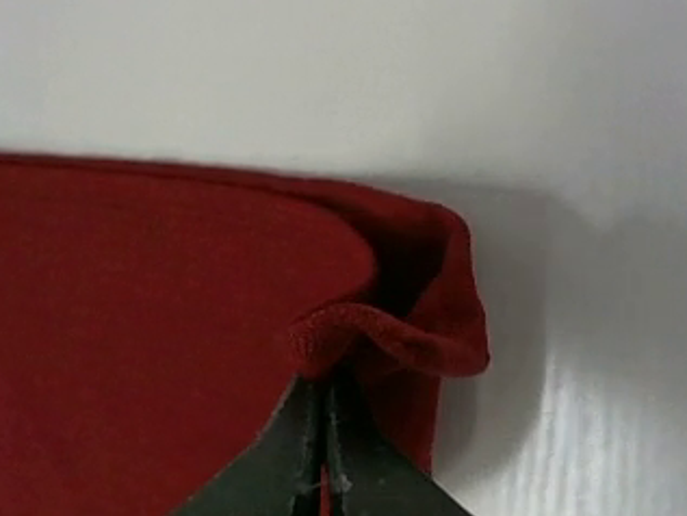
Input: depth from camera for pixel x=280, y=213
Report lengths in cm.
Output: approx. 20.4 centimeters
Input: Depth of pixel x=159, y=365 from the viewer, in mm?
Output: approx. 240 millimeters
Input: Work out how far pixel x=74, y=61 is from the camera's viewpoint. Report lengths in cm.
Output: approx. 25.1 centimeters
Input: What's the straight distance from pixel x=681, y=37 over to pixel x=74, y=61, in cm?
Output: approx. 17.4 centimeters
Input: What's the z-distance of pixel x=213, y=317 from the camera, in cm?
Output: approx. 22.4 centimeters
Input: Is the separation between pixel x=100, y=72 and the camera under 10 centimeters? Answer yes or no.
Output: no
